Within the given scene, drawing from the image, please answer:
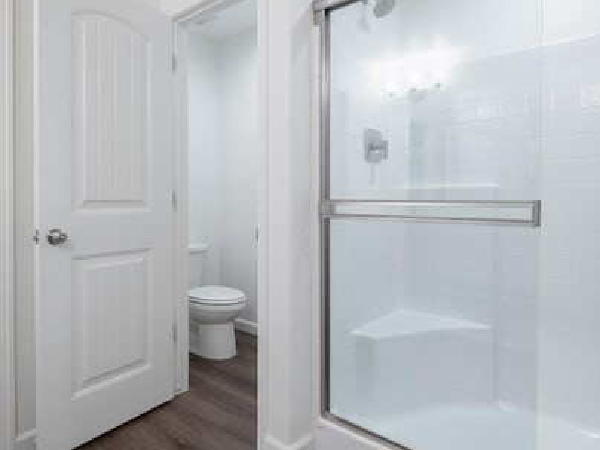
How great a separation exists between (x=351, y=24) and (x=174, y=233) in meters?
1.29

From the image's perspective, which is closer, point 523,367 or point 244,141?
point 523,367

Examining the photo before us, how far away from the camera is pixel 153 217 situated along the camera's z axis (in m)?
2.04

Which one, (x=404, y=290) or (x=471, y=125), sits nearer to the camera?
(x=471, y=125)

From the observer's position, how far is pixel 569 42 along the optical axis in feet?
6.33

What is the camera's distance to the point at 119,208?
74.3 inches

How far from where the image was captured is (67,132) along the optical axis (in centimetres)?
167

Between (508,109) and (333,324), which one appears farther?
(333,324)

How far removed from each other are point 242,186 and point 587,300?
90.8 inches

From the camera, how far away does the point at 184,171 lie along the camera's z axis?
2237 millimetres

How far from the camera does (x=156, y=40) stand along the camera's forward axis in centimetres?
204

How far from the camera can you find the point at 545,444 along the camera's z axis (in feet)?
5.42

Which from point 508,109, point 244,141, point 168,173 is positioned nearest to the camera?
point 508,109

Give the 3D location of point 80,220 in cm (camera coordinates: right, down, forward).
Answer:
(-90, -2, 172)

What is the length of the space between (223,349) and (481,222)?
194cm

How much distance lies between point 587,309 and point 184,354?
1937 millimetres

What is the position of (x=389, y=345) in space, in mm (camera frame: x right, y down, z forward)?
(392, 531, 1875)

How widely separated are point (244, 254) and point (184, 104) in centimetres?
140

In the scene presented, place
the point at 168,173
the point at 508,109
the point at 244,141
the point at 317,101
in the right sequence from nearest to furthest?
the point at 508,109, the point at 317,101, the point at 168,173, the point at 244,141

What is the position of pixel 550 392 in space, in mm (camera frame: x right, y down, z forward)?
(1116, 753, 1929)

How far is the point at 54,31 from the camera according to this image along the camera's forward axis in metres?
1.63

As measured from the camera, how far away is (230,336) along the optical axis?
9.17 feet

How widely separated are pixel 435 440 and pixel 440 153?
1.07m
